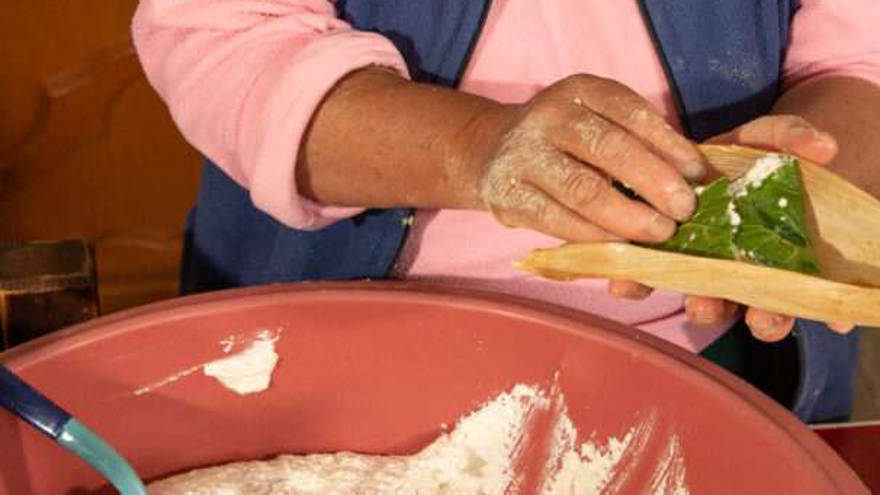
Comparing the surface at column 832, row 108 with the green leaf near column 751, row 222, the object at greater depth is the surface at column 832, row 108.
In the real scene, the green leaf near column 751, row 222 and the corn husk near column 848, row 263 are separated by 8cm, point to point.
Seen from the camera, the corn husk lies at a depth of 110cm.
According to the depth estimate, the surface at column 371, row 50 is 118cm from the camera.
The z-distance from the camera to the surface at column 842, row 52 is 131cm.
